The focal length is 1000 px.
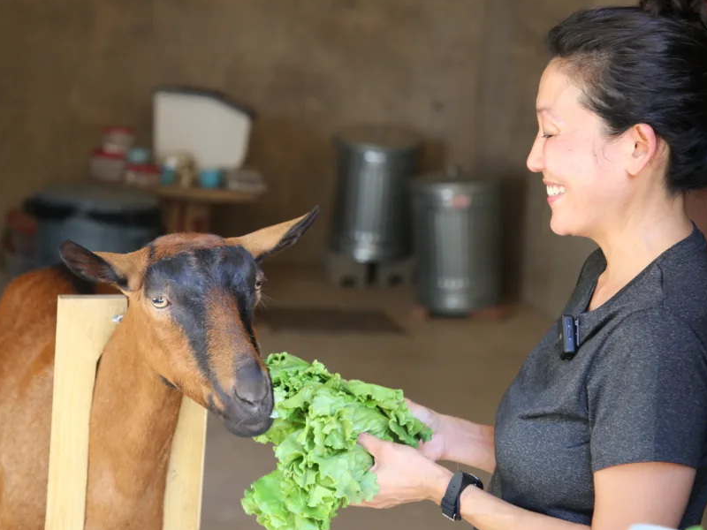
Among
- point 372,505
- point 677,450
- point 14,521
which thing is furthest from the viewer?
point 14,521

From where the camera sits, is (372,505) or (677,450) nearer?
(677,450)

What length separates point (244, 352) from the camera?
1927 mm

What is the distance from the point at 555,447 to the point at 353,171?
6.28 meters

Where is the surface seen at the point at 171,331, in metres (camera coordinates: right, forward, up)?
(-0.37, 2.00, -0.13)

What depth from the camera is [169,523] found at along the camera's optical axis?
2267 millimetres

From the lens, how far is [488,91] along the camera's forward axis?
8.67m

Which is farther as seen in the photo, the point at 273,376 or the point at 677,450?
the point at 273,376

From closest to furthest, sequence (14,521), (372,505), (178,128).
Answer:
1. (372,505)
2. (14,521)
3. (178,128)

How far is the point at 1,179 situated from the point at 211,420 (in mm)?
3800

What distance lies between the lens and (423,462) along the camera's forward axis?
182 cm

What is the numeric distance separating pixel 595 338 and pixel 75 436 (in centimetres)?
114

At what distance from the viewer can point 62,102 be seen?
26.8ft

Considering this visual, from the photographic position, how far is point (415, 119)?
8.76 metres

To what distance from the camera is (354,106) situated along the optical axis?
8624 mm

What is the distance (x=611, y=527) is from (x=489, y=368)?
190 inches

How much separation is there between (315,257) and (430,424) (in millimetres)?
6663

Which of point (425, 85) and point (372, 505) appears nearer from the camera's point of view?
point (372, 505)

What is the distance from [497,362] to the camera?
256 inches

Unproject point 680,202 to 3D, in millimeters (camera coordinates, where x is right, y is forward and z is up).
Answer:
(571, 1759, 109)

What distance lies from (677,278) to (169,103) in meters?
6.15

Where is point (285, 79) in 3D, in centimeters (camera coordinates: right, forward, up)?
(-58, 848, 158)

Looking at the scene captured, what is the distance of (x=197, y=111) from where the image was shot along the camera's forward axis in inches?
291
